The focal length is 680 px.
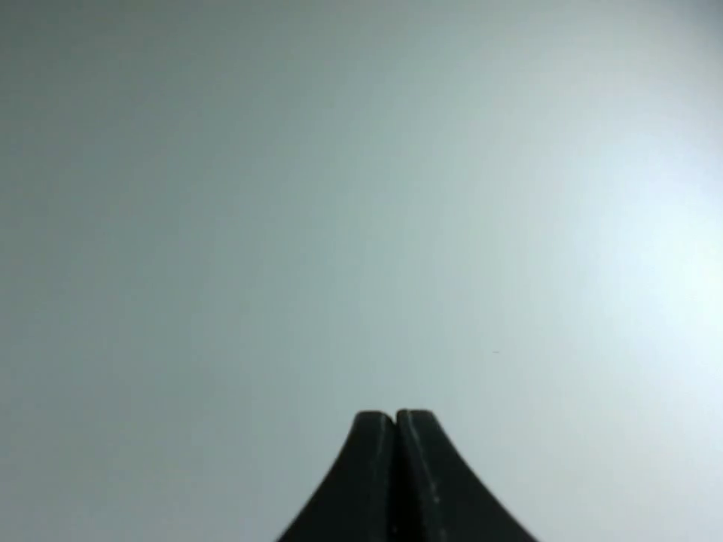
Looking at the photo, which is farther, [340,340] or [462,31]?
[462,31]

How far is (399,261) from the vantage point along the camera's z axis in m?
0.403

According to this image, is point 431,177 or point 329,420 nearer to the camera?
point 329,420

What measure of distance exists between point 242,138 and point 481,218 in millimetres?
154

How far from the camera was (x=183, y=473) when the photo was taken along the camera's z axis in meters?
0.333

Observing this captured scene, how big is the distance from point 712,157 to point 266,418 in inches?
14.47

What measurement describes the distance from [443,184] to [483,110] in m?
0.068

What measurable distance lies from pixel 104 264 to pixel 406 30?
0.830 ft

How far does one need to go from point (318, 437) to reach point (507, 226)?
0.588ft

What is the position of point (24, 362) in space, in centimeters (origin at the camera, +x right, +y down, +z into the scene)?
(-16.3, 4.4, 33.5)

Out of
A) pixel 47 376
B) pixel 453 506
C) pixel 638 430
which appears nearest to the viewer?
pixel 453 506

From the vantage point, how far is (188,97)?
0.410 metres

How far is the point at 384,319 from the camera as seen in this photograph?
0.387m

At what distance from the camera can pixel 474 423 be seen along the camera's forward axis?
37.8cm

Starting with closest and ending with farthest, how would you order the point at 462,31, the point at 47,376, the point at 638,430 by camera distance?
the point at 47,376
the point at 638,430
the point at 462,31

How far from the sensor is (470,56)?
1.551 ft

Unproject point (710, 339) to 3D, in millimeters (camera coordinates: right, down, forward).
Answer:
(224, 44, 436)

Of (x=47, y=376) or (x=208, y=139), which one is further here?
(x=208, y=139)

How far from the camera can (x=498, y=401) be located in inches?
15.21

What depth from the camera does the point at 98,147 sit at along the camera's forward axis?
38.5 cm

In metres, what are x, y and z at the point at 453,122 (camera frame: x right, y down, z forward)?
(0.061, -0.098, 0.449)

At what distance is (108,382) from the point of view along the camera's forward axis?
0.340 metres

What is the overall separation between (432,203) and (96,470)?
0.238 meters
